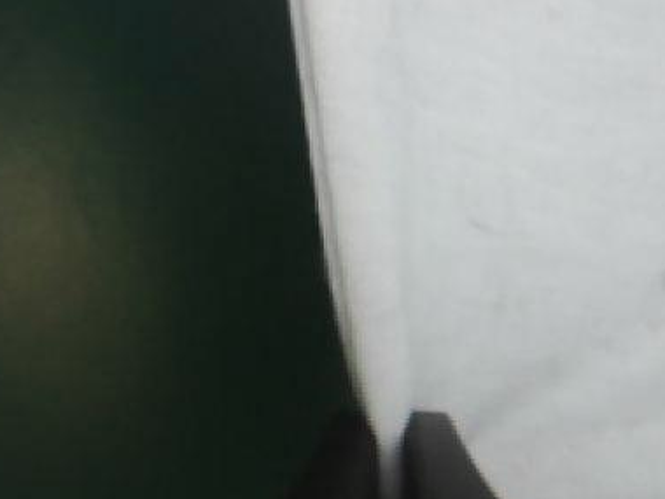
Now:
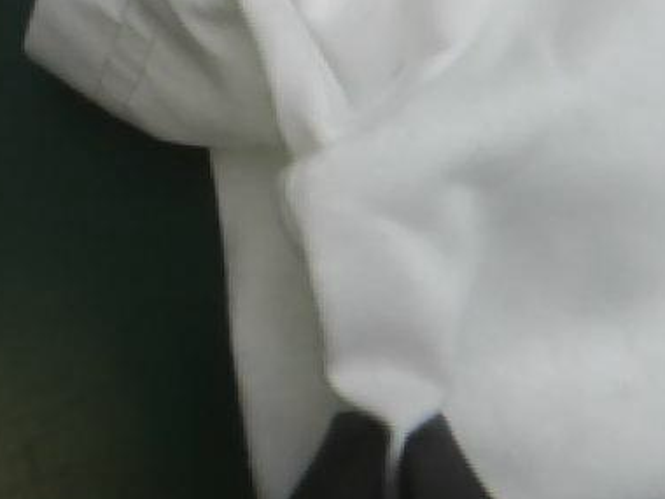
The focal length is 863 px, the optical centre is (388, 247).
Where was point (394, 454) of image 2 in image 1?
on the gripper
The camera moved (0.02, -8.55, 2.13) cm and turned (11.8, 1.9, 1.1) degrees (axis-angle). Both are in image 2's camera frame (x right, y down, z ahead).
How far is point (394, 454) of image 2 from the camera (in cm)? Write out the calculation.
Match in image 1: it moves with the camera, so can't triangulate
Depth by eye ≈ 10.5 cm
